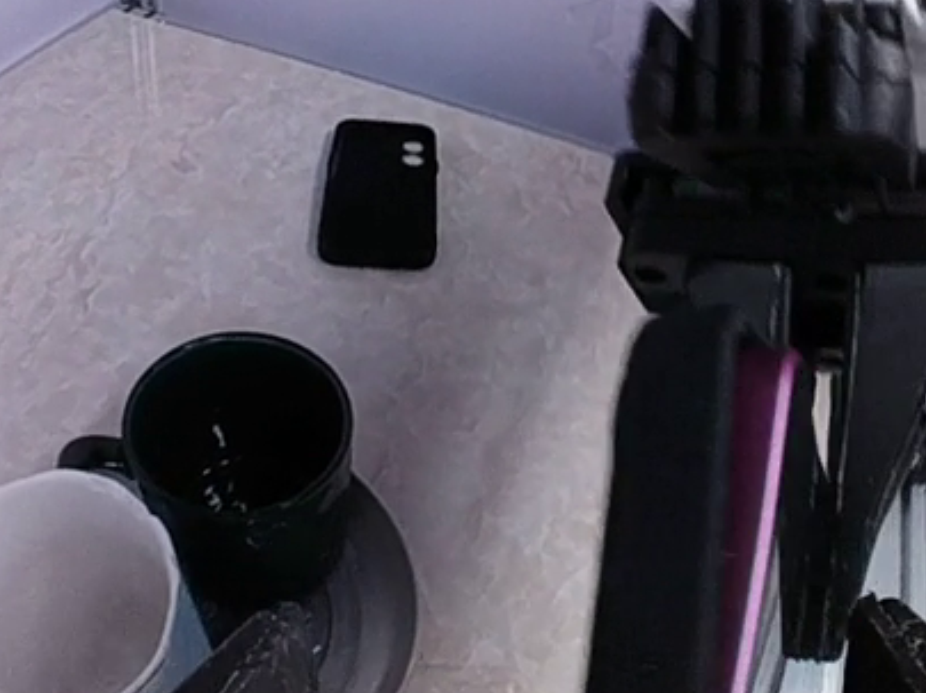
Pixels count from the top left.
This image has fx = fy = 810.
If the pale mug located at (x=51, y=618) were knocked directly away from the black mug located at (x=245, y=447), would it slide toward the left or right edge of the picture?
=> left
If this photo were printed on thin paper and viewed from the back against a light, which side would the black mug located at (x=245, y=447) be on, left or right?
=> right
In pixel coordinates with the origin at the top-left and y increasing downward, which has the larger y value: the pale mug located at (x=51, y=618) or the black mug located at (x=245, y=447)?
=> the pale mug
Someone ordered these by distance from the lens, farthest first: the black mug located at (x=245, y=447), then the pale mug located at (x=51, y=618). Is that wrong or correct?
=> correct
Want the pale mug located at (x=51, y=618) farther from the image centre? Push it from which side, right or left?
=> right
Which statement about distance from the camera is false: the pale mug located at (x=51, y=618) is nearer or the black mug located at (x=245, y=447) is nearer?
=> the black mug is nearer
